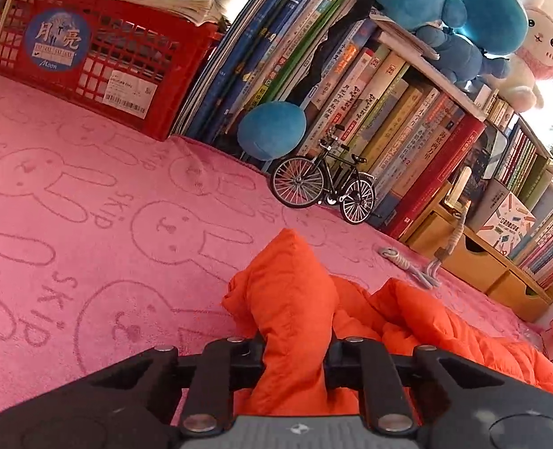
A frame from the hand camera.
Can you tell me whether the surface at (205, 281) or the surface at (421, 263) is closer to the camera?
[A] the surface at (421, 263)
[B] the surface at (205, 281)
B

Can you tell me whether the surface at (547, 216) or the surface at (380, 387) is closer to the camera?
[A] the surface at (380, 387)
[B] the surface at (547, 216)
A

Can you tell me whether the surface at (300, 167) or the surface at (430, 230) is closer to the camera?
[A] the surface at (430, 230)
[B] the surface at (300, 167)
B

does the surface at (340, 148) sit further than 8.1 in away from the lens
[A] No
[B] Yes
B

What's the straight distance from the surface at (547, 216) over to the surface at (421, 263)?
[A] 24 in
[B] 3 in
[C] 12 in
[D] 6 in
C

